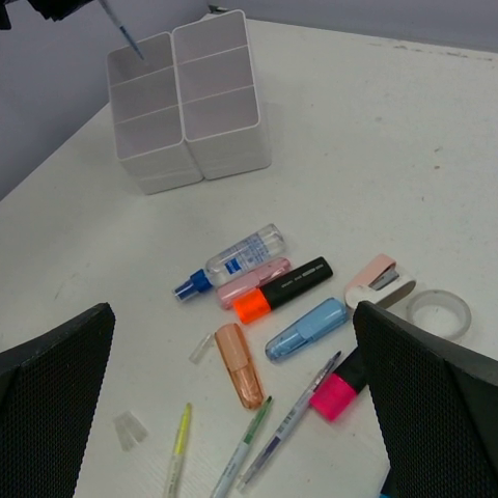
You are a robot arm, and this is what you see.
### Seen from the wrist camera, is moving the yellow pen at column 182, row 436 toward the blue pen at column 329, row 315 a move to the right or to the left?
Right

### The blue pen at column 329, row 315 stays put; if you carried the green pen at column 225, row 477 there, would you move it right or left across the image?
Right

### To reach the blue pen at column 329, row 315 in this image, which way should the yellow pen at column 182, row 436 go vertically?
Up

### Moving forward 1.2 cm, would the gripper's fingertips go farther than the yellow pen at column 182, row 436?
No

